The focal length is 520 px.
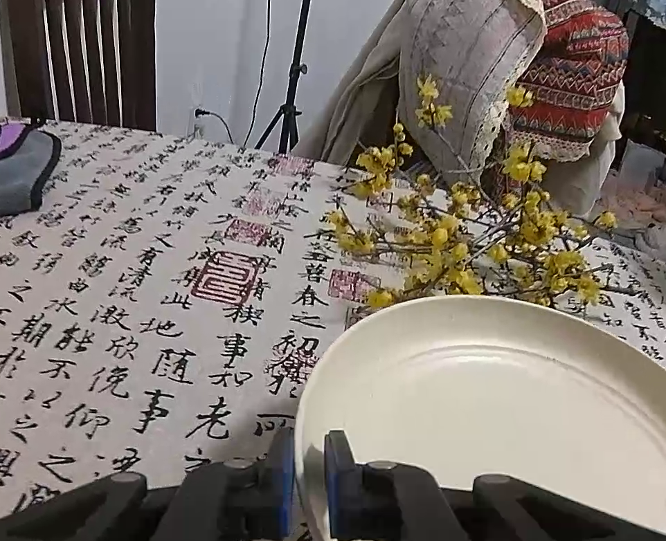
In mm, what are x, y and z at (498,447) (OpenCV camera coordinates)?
(68, 71, 194)

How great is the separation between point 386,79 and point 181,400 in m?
0.888

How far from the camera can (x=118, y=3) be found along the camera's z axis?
779 millimetres

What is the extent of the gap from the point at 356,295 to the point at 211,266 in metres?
0.098

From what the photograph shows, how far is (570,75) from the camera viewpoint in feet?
2.724

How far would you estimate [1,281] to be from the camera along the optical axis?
0.281m

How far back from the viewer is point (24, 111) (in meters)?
0.614

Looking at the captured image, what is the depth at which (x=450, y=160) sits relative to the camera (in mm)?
833

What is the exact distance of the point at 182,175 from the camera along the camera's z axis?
0.445 m

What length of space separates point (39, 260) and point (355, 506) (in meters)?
0.298

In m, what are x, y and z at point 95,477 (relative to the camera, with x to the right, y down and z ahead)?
(-0.102, 0.088, 0.193)

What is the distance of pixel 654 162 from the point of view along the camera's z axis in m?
3.160

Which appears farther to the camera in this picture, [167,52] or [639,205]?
[639,205]

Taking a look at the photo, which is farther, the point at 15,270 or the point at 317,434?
the point at 15,270

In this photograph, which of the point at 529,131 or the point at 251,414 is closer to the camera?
the point at 251,414

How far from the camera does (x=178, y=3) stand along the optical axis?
1.080 meters

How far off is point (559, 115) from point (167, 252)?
78.7 centimetres
